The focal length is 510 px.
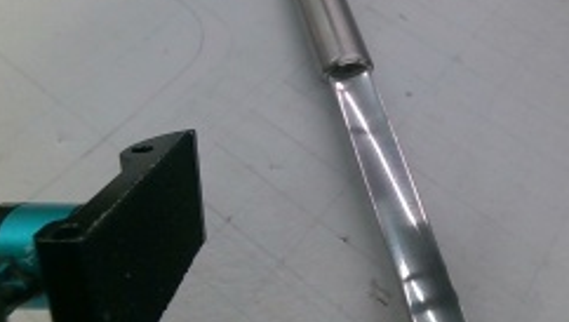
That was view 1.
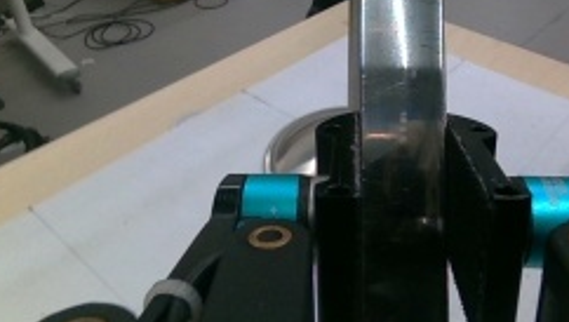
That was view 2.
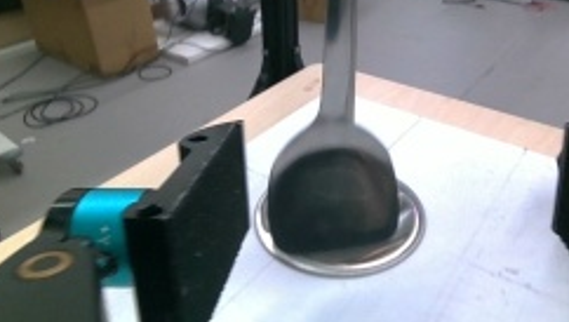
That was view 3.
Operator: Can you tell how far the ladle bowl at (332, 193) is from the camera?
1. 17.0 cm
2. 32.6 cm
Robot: 2
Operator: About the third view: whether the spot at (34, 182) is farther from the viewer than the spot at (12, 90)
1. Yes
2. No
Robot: 2
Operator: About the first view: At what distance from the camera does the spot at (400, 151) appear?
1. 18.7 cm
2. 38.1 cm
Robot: 1
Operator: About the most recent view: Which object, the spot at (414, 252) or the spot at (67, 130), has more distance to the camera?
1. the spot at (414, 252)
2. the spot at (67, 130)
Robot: 2
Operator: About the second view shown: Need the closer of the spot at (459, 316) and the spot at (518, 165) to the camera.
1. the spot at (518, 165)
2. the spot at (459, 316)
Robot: 2
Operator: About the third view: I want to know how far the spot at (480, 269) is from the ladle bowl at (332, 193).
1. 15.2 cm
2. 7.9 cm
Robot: 1
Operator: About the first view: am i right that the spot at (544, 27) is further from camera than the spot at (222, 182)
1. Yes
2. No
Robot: 1
